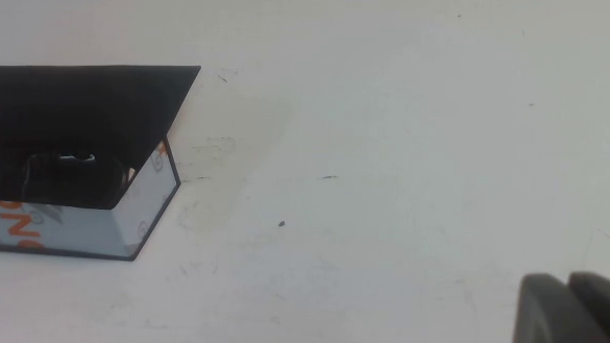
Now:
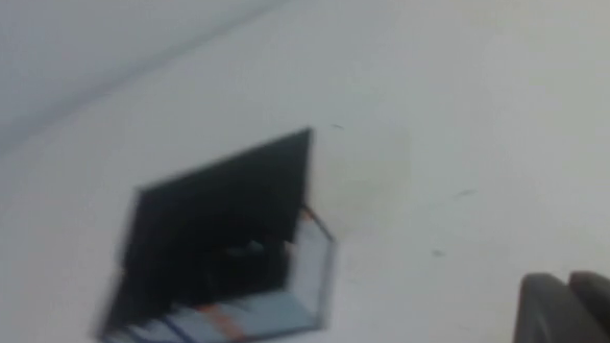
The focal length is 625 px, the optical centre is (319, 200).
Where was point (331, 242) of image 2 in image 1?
[177, 183]
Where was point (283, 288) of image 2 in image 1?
[107, 211]
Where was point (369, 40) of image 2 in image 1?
[282, 7]
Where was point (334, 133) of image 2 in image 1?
[216, 81]
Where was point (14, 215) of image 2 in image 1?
out of view
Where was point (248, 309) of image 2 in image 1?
[60, 220]
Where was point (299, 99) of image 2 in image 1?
[192, 36]
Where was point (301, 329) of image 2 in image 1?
[112, 261]
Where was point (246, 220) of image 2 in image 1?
[91, 128]
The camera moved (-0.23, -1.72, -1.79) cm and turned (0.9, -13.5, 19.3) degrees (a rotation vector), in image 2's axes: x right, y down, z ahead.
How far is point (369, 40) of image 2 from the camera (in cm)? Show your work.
Same point in image 1: (282, 7)
Lens distortion: small
Corrected for the turn = (282, 7) rotated by (-0.9, 13.5, -19.3) degrees = (367, 16)
Parallax in y = 16 - 40 = -24 px
Pixels from centre = 16 - 200 = -184 px
Depth = (focal length * move down - pixels from centre * move ahead) / parallax = (625 * (-1.72) - (-184) * (-1.79)) / (-24) = (-1075 - 329.36) / (-24) = -1404.36 / (-24) = 58.5 cm
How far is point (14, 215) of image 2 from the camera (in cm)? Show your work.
Same point in image 1: out of view, so can't triangulate
Depth by eye ≈ 73.4 cm
